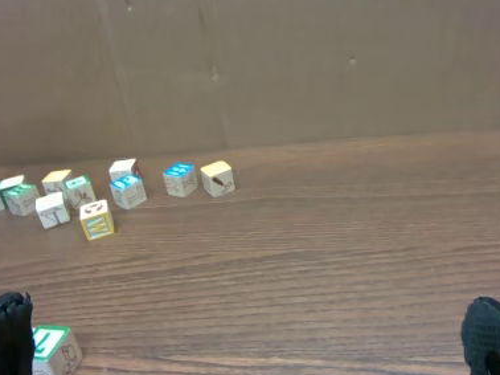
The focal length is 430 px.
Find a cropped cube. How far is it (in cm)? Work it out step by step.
Location: (216, 174)
Opposite edges: (212, 163), (222, 193)
Span in pixels = sqrt((222 - 212)**2 + (193 - 163)**2) = 32 px
Real span ~ 3.9 cm
Distance from the camera = focal length * real span / span in pixels = 430 * 3.9 / 32 = 52.4 cm
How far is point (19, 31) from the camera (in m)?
0.639
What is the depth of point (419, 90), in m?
0.581
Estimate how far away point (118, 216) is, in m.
0.520
